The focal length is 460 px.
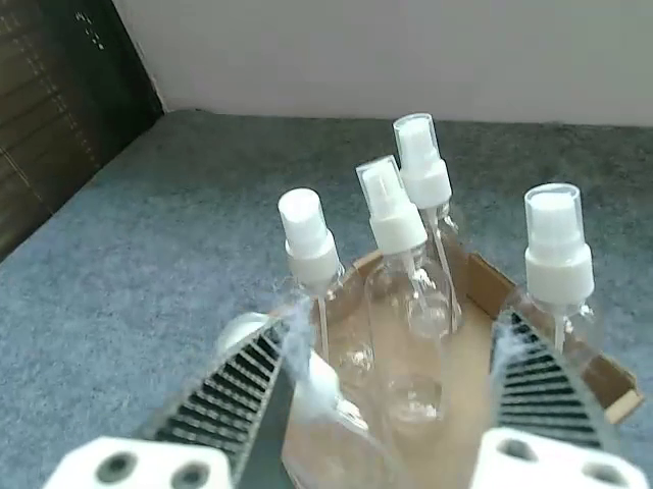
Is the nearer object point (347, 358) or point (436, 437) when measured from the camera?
point (436, 437)

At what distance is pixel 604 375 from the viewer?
219 millimetres

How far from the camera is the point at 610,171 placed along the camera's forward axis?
0.353 meters

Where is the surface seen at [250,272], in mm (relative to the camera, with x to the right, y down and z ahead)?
(-60, 23, 363)

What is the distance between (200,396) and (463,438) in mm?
195

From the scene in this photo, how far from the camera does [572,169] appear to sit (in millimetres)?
363

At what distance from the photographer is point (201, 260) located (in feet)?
1.263

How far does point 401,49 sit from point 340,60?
0.208 ft

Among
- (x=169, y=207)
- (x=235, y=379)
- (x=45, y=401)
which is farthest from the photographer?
(x=169, y=207)

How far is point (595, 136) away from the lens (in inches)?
15.08

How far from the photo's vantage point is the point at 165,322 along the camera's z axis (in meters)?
0.347

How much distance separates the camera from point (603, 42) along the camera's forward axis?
357 millimetres

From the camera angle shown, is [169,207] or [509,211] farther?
[169,207]

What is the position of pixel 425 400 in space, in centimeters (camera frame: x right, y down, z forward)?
(5.7, 8.9, 26.2)

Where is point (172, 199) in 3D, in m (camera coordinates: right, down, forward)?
(-0.151, -0.044, 0.455)

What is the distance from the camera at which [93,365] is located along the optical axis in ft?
1.095

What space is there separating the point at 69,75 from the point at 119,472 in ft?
1.722

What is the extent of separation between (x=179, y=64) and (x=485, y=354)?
1.508 ft

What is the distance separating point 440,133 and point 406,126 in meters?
0.245

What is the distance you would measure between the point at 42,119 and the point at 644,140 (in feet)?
1.818

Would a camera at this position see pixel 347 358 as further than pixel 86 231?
No

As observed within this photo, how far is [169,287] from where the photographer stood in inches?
14.58

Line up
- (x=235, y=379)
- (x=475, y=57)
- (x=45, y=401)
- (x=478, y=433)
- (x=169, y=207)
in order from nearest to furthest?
(x=235, y=379) < (x=478, y=433) < (x=45, y=401) < (x=475, y=57) < (x=169, y=207)
